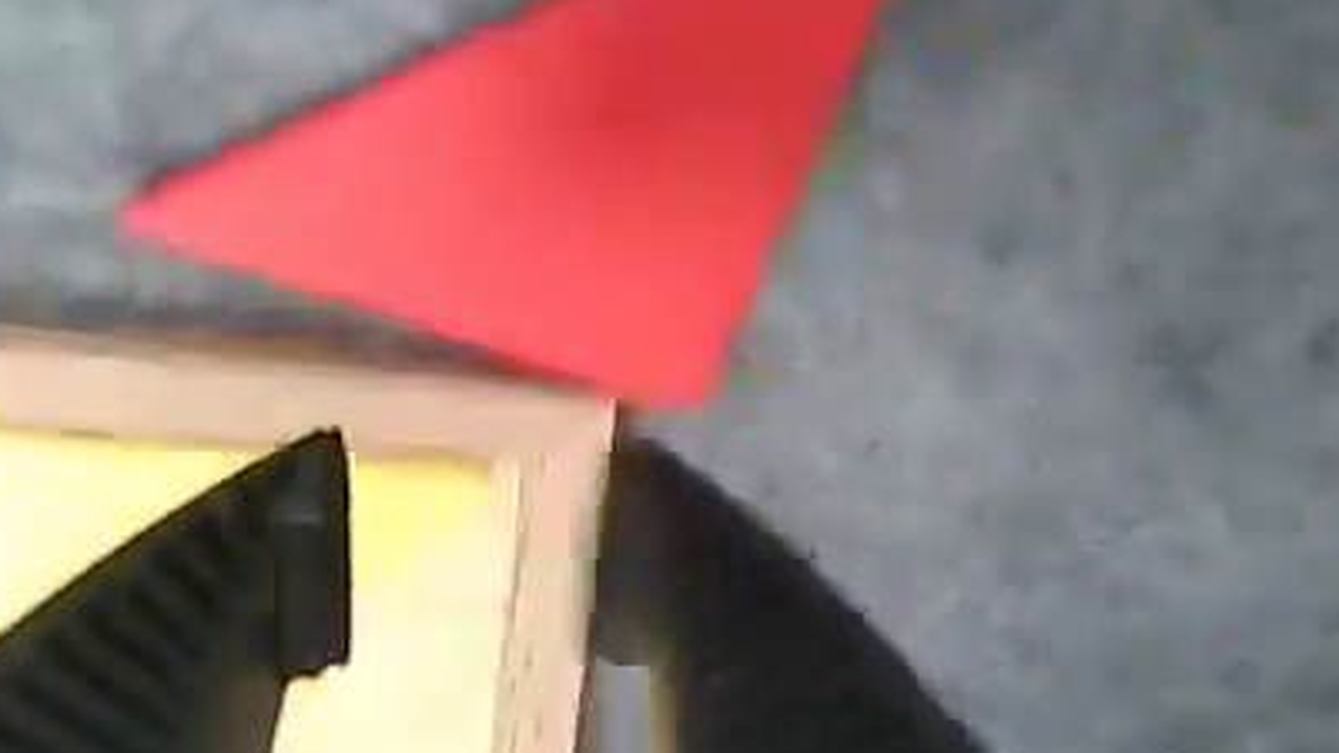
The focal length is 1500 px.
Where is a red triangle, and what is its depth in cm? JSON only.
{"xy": [564, 189], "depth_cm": 16.4}
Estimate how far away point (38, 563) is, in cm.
17.7
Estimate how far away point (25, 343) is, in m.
0.170
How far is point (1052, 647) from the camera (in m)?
0.181
